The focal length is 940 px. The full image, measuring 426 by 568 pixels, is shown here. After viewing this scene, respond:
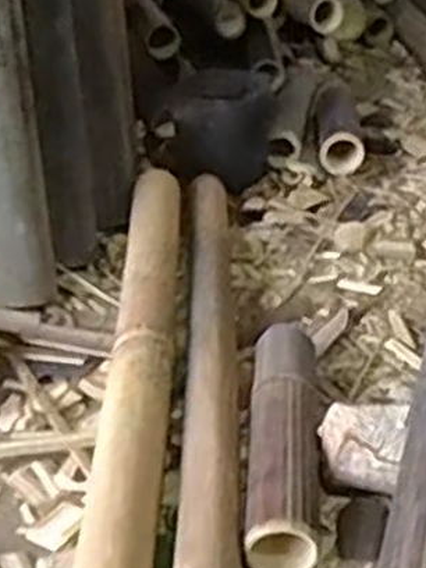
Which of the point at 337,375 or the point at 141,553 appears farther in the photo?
the point at 337,375

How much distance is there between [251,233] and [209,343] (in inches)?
12.22

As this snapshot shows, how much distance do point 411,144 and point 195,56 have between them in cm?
43.8

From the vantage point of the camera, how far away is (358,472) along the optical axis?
721 millimetres

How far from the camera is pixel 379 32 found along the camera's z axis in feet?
5.332

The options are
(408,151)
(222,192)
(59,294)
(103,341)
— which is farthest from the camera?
(408,151)

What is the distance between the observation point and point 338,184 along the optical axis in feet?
3.944

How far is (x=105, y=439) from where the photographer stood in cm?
73.3

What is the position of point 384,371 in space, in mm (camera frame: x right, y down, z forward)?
(164, 83, 891)

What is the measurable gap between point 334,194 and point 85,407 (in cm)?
46.8

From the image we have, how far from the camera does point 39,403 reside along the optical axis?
2.830ft

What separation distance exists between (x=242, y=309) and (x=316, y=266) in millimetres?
108

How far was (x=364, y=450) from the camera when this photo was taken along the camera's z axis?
72.1 centimetres

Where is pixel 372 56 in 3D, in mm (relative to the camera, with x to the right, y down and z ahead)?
(266, -379, 1586)

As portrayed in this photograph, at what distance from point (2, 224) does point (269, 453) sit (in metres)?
0.402

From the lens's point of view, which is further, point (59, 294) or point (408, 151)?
point (408, 151)

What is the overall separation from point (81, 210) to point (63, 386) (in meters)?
0.249

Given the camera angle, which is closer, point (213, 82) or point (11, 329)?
point (11, 329)

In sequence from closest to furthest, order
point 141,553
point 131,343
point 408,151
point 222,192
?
point 141,553
point 131,343
point 222,192
point 408,151

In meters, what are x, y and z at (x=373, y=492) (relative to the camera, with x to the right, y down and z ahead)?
(0.126, 0.163, 0.726)

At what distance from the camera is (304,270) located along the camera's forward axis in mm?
1047

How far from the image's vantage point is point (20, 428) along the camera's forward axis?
33.55 inches

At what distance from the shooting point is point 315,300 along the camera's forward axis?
3.290ft
